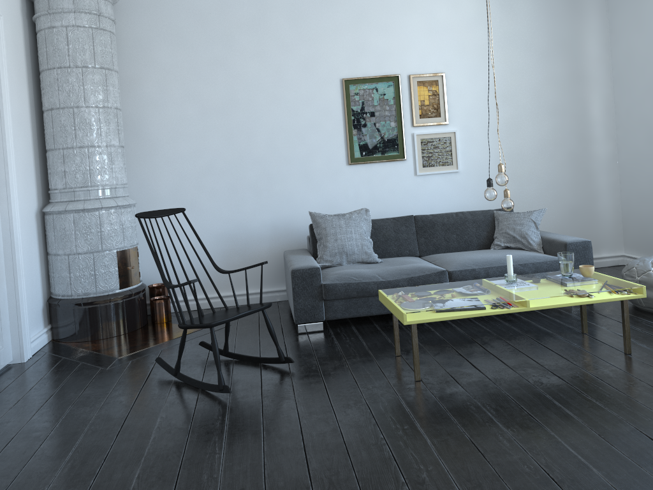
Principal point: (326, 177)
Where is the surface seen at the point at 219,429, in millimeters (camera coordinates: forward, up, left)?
(2662, -1189, 506)

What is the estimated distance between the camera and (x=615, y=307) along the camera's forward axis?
13.8 ft

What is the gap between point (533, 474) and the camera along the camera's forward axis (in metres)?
2.08

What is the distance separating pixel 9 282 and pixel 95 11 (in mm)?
2164

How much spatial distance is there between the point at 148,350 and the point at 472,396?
7.62ft

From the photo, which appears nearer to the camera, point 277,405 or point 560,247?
point 277,405

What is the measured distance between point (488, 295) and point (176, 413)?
8.81 m

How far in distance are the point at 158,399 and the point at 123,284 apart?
164cm

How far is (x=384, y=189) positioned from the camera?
536cm

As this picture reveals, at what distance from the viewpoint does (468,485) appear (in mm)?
2046

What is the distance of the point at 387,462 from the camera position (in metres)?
2.25

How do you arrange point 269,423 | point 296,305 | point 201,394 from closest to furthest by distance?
point 269,423
point 201,394
point 296,305

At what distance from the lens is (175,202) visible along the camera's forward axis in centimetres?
511

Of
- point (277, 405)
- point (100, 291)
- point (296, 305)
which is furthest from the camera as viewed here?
point (100, 291)

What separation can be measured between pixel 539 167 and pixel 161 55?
3.77 meters

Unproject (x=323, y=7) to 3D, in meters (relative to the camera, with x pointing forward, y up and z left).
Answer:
(5.27, 1.60, 0.03)

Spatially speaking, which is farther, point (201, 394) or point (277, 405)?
point (201, 394)

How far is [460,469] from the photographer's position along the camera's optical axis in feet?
7.07

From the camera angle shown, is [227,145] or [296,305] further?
[227,145]

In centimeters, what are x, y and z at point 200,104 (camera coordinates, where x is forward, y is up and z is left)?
(513, 67, 115)

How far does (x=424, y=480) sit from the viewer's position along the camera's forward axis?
210 cm

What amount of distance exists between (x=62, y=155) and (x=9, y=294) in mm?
1110

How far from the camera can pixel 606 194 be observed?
565 cm
